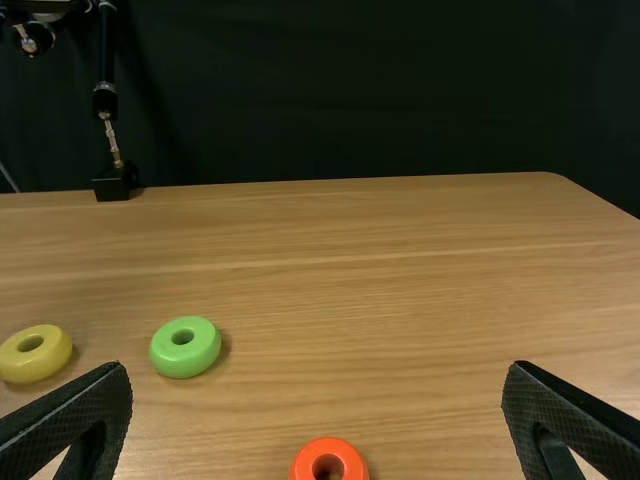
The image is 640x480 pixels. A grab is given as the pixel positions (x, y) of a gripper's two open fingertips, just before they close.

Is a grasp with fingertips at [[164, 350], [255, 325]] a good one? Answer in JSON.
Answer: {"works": false, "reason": "finger_hits_object"}

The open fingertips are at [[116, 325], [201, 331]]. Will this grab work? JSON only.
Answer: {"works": false, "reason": "finger_hits_object"}

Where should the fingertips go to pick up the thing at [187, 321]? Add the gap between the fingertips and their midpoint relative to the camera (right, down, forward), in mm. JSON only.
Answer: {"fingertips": [[138, 368], [233, 338]], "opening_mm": 73, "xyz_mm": [-98, 87, 302]}

